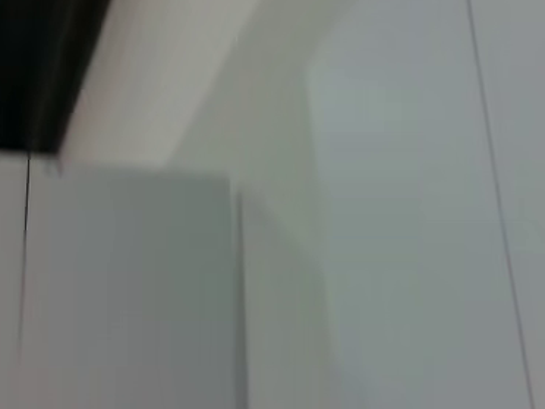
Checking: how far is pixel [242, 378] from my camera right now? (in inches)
Roughly 64.4 in.

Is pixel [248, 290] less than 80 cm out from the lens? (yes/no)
no

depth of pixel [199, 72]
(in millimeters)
The camera is 2026 mm from pixel [199, 72].

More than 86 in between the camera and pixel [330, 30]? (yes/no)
no

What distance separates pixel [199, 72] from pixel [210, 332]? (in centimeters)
That's roughly 65.5 cm.

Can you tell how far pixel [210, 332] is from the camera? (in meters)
Depth: 1.648 m.

